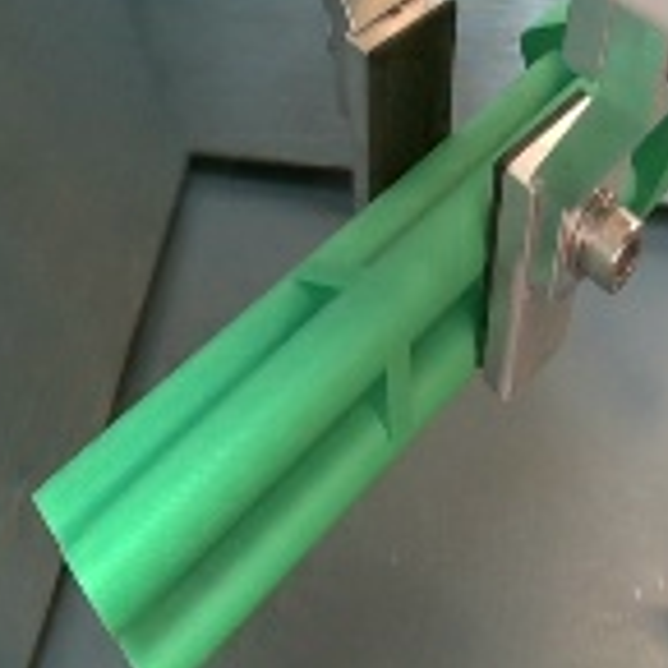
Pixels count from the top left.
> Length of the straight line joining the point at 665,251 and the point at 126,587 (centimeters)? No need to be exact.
27 cm
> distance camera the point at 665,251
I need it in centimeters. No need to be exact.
30 cm
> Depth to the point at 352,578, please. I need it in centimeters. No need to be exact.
23 cm
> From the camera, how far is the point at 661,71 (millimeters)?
107 mm
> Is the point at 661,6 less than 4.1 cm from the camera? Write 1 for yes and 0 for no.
0
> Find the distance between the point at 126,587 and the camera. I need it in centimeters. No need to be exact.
9 cm
